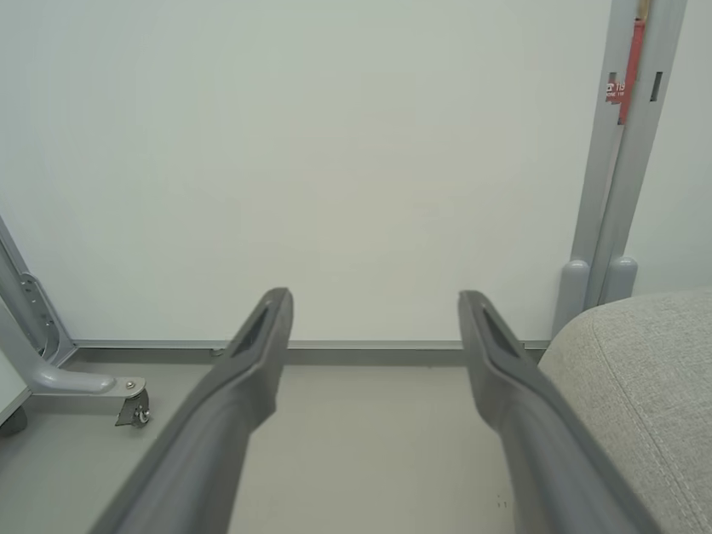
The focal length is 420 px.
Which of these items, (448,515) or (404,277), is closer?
(448,515)

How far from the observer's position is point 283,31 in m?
0.521

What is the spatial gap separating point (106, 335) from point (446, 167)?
72.1 centimetres

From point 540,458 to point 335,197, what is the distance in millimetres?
579

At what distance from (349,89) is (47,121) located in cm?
45.9

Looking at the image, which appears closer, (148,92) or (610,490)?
(610,490)

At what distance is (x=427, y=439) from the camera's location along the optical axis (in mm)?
649

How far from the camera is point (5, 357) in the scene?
0.686 meters

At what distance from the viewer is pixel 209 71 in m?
0.555

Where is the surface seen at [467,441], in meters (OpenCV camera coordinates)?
(0.172, 0.269, 0.639)

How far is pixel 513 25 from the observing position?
1.616 ft

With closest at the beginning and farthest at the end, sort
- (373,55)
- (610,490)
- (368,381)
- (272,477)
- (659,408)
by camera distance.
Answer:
(610,490) < (659,408) < (373,55) < (272,477) < (368,381)

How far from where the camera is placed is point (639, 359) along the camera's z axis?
313 millimetres

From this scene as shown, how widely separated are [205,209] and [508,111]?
464 millimetres

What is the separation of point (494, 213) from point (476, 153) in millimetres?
93

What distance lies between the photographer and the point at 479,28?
19.60 inches

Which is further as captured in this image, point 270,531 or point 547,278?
point 547,278

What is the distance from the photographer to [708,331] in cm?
30.9

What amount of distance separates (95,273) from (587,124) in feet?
2.699

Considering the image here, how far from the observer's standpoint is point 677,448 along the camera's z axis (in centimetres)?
25.0

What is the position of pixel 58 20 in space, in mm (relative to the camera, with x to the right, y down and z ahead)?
(-392, -325, 538)

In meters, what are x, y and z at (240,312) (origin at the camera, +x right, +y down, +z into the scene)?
(-0.207, 0.083, 0.753)

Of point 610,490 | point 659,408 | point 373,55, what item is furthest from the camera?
point 373,55
